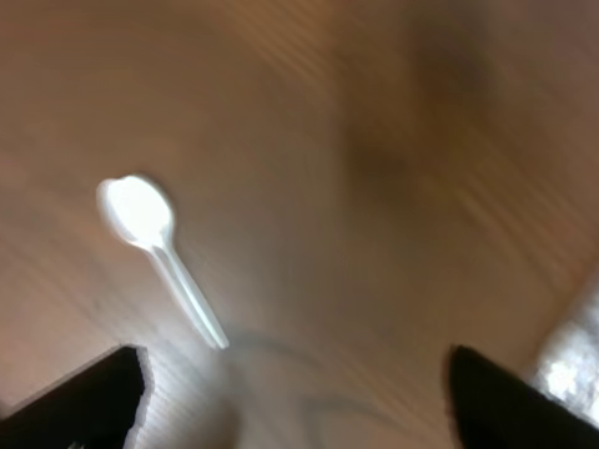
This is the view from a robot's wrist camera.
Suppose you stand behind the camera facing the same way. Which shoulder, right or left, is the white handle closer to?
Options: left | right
left
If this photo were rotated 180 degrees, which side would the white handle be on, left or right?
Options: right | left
right
